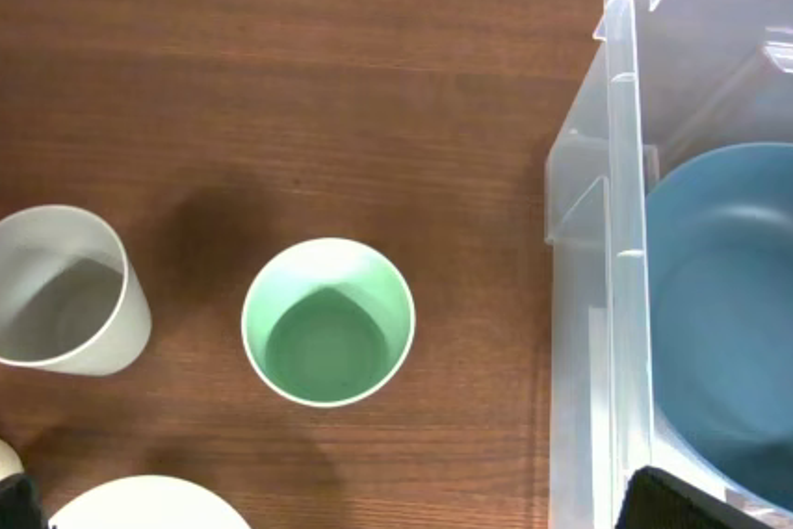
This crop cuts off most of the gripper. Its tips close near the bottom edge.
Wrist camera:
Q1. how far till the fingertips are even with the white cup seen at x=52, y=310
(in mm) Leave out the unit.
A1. 230

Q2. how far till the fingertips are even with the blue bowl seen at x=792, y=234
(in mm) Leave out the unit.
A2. 276

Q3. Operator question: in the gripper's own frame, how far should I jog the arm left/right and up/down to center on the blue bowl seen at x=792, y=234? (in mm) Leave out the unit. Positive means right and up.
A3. [277, -58]

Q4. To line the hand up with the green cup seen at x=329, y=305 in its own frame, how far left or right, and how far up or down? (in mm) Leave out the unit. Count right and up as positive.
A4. [-7, -86]

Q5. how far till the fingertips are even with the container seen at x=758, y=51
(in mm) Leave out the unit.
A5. 253

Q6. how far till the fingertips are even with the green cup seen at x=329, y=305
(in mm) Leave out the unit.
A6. 233

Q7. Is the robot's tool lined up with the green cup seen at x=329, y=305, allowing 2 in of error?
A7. No.

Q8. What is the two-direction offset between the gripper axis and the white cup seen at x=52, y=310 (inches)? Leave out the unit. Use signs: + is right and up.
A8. [-6.4, -3.4]

